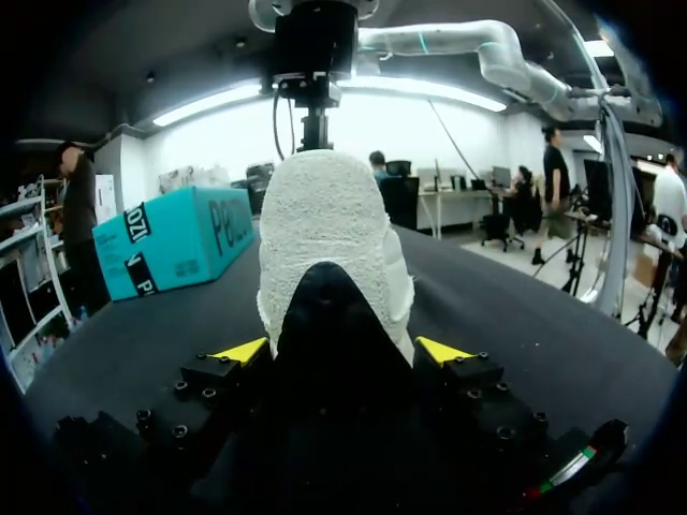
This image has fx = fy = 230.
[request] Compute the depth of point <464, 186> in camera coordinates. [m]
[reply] 3.02
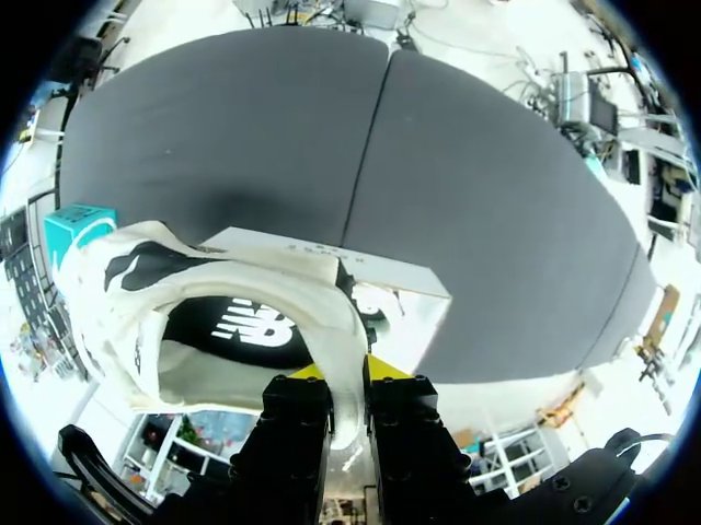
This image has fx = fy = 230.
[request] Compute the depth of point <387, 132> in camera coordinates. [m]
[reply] 0.31
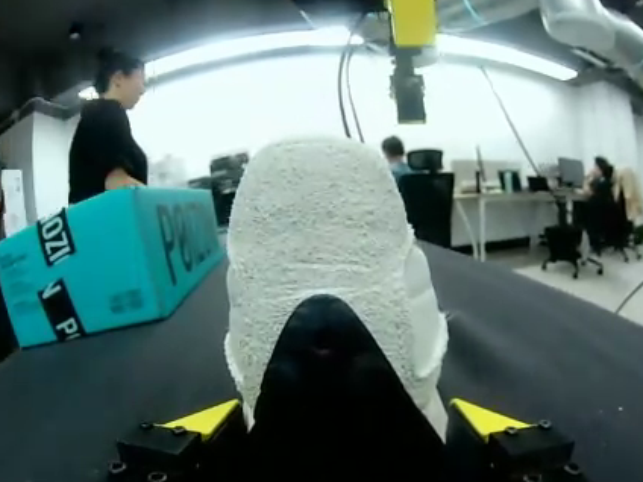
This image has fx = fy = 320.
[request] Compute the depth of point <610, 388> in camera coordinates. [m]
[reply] 0.10
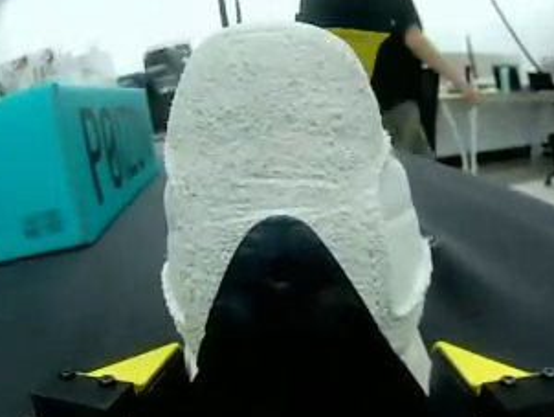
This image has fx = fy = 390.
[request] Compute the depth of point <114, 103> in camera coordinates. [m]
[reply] 0.48
